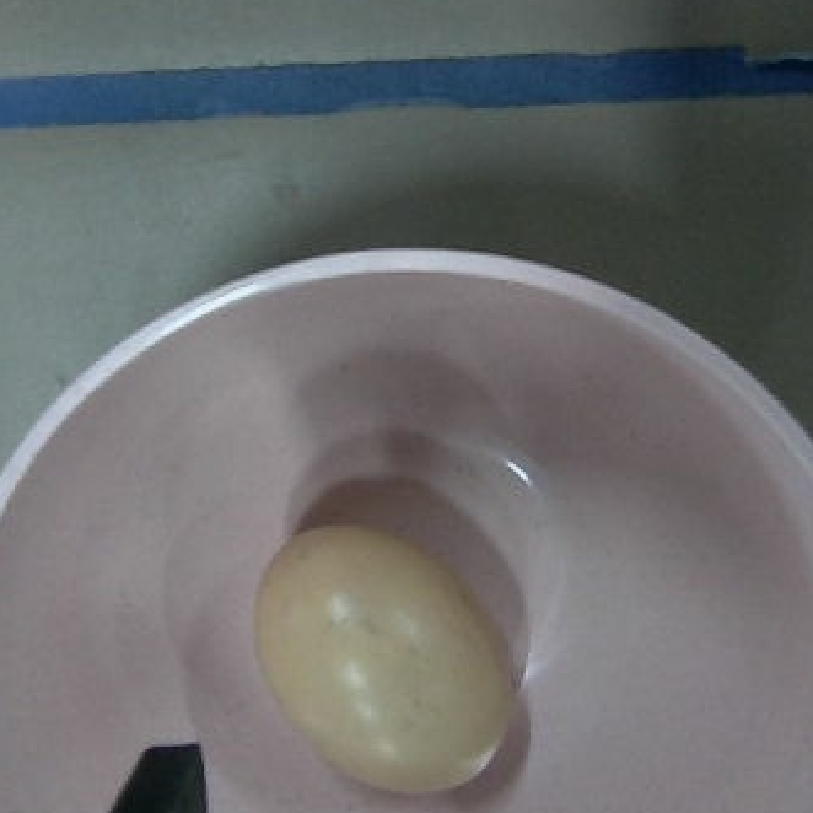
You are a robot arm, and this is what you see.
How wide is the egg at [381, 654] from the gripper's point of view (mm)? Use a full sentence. The egg at [381, 654] is approximately 57 millimeters in width.
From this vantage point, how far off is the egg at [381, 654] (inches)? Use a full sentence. The egg at [381, 654] appears at a camera distance of 8.4 inches.
